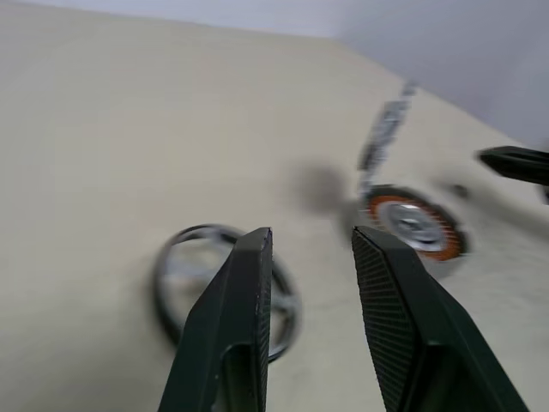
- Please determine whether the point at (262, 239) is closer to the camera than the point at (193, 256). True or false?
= true
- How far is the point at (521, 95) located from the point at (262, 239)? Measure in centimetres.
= 108.3
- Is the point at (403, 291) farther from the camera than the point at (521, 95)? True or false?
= false
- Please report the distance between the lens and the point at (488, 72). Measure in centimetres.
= 90.1
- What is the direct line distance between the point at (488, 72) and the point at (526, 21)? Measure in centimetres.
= 13.5
